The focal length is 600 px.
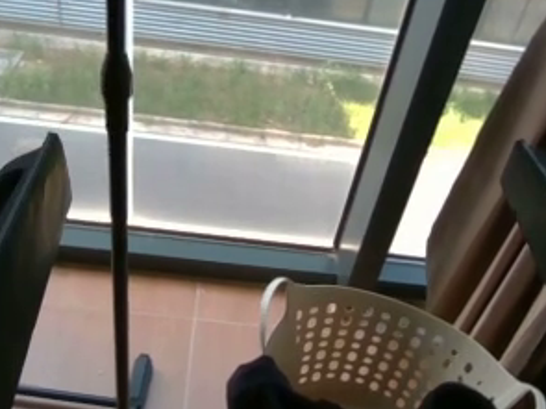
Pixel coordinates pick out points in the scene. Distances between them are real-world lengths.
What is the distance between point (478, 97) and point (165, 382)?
881 mm

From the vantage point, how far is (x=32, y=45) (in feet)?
4.13

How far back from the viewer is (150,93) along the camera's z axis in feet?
4.36

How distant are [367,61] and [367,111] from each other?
13.0 centimetres

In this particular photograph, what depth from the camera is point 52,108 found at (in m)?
1.37

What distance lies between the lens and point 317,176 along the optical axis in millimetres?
1503

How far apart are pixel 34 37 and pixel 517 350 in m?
1.16

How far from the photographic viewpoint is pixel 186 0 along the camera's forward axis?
118.9cm

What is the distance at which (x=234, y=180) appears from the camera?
1504mm

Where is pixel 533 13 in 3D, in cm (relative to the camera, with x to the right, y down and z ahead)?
(49.7, -36.5, 115.6)

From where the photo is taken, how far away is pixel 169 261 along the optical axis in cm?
147.4

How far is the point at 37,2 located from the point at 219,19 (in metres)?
0.38

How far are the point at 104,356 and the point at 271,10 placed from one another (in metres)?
0.80

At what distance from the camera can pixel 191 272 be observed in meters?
1.48

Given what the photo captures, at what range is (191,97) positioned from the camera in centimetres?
133.6

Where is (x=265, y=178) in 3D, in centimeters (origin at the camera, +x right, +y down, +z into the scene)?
(-2.3, -6.6, 150.3)

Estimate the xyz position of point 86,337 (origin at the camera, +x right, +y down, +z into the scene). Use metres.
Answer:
(-0.408, 0.289, 1.280)

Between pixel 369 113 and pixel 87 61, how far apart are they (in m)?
0.64
